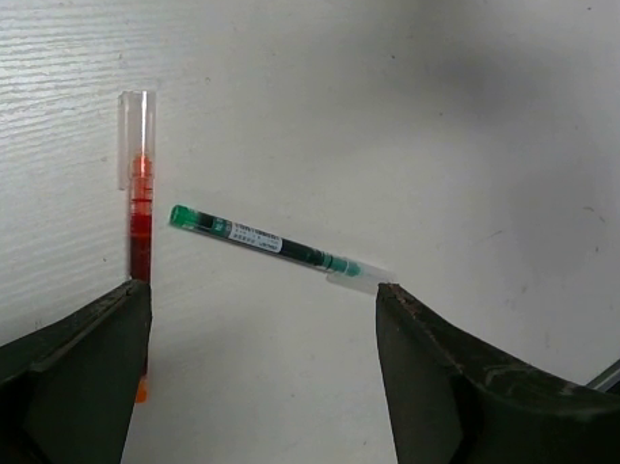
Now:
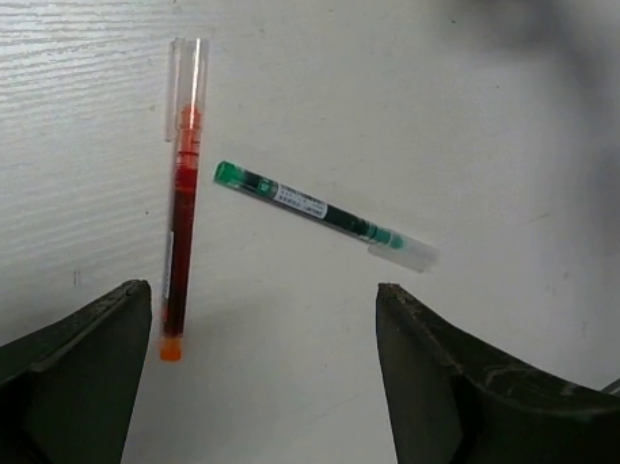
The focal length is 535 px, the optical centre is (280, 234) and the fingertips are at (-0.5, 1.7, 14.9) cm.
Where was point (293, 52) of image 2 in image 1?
[239, 96]
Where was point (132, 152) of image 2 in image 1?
[87, 203]
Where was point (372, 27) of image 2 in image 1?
[315, 67]
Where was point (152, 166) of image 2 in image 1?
[107, 214]
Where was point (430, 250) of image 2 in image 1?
[387, 274]
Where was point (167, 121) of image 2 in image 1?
[120, 171]
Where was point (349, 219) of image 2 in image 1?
[304, 251]
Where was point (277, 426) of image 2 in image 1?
[250, 457]
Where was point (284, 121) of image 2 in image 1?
[234, 162]
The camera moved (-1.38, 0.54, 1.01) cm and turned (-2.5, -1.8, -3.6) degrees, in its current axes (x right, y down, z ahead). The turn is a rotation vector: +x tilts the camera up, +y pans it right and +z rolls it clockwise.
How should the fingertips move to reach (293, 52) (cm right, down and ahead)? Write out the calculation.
Match in image 1: (239, 96)
Lens distortion: small
Corrected for the turn = (239, 96) rotated by (2.5, 1.8, 3.6) degrees = (265, 69)
Disparity in x = 265 − 293 = -28 px
Pixels from centre = 265 − 280 = -15 px
Depth = (focal length × move right − pixels from centre × move ahead) ÷ disparity = (535 × (-1.38) − (-15) × 1.01) ÷ (-28) = (-738.3 − (-15.15)) ÷ (-28) = -723.15 ÷ (-28) = 25.8 cm
Right of the camera = (x − centre x) × depth ÷ focal length = (293 − 280) × 25.8 ÷ 535 = 0.6 cm
Down from the camera = (y − centre y) × depth ÷ focal length = (52 − 234) × 25.8 ÷ 535 = -8.8 cm
Offset = (right, down, depth) − fingertips = (0.6, -8.8, 25.8) − (-0.5, 1.7, 14.9) = (1.1, -10.5, 10.9) cm
If I closed now, would that point be between the fingertips? no
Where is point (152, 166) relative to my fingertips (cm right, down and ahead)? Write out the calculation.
Match in image 1: (107, 214)
Lens distortion: small
Corrected for the turn = (107, 214) rotated by (2.5, 1.8, 3.6) degrees = (127, 181)
Disparity in x = 127 − 152 = -25 px
Pixels from centre = 127 − 280 = -153 px
Depth = (focal length × move right − pixels from centre × move ahead) ÷ disparity = (535 × (-1.38) − (-153) × 1.01) ÷ (-25) = (-738.3 − (-154.53)) ÷ (-25) = -583.77 ÷ (-25) = 23.4 cm
Right of the camera = (x − centre x) × depth ÷ focal length = (152 − 280) × 23.4 ÷ 535 = -5.6 cm
Down from the camera = (y − centre y) × depth ÷ focal length = (166 − 234) × 23.4 ÷ 535 = -3.0 cm
Offset = (right, down, depth) − fingertips = (-5.6, -3.0, 23.4) − (-0.5, 1.7, 14.9) = (-5.1, -4.7, 8.5) cm
If I closed now, would that point be between the fingertips? no
